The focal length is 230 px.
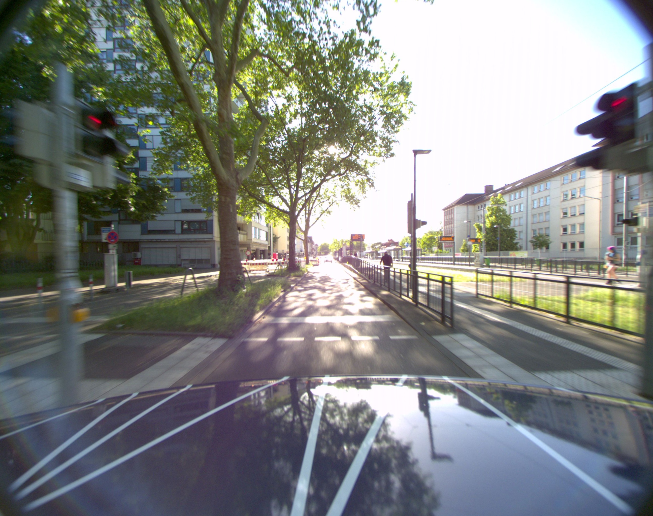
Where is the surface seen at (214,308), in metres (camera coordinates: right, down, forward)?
(-3.04, 1.30, 6.17)

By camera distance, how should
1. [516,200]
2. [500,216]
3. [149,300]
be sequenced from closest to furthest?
[149,300], [500,216], [516,200]

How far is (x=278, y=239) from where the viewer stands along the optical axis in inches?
2765

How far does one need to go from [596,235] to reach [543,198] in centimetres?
1302

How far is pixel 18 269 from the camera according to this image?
65.5 feet

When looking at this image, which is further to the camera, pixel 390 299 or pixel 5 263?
pixel 5 263

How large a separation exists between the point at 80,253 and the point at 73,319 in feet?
121

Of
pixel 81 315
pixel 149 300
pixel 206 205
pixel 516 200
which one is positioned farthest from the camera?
pixel 516 200

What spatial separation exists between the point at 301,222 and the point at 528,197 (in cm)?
5227

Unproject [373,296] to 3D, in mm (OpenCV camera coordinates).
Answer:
(1754, 1381, 8832)

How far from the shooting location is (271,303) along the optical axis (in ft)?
25.1

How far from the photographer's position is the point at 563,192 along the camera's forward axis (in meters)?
44.6

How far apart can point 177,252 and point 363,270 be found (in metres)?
26.3

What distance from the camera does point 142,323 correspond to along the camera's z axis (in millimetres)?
4858

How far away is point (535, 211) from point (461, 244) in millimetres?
22022

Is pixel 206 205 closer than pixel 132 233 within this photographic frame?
Yes

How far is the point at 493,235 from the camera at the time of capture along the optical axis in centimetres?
4870

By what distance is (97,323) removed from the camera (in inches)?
229

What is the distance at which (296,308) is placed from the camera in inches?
305

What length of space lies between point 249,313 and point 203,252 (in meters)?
27.6

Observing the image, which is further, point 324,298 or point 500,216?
point 500,216

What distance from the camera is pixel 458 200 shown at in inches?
2803

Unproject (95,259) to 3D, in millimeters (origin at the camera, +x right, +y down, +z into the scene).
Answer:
(-30582, -99, 30138)
